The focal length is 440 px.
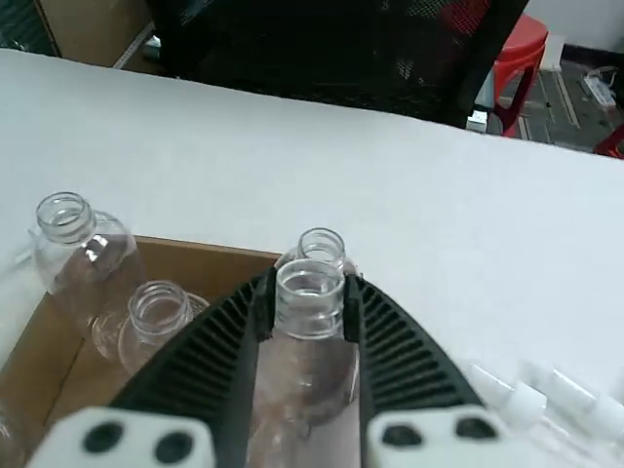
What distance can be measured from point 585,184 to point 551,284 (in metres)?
0.149

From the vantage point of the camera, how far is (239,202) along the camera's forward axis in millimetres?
380

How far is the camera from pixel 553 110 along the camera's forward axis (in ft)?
5.669

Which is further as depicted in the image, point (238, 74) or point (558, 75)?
point (558, 75)

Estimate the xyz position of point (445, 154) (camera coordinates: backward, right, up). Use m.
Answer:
(-0.459, 0.130, 0.083)

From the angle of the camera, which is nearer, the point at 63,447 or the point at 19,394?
the point at 63,447

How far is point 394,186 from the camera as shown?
0.420m

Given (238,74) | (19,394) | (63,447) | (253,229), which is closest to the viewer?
(63,447)

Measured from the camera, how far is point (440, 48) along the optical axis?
570mm

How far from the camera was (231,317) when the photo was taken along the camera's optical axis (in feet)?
0.391

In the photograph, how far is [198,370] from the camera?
97 millimetres

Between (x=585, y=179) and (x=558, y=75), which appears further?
(x=558, y=75)

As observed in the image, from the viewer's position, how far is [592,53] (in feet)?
6.120

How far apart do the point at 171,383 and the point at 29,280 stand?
274mm

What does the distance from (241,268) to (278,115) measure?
0.246 m

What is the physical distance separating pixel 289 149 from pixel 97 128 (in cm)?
18.2

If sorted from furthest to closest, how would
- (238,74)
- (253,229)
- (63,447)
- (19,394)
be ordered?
(238,74) > (253,229) > (19,394) > (63,447)

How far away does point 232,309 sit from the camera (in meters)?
0.123

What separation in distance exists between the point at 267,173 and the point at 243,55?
11.26 inches

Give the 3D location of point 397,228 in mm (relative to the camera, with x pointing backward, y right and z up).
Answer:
(-384, 67, 5)

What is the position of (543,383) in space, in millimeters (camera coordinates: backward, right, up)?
(-302, 152, -102)

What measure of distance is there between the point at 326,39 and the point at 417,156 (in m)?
0.237

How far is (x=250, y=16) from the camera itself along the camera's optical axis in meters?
0.568
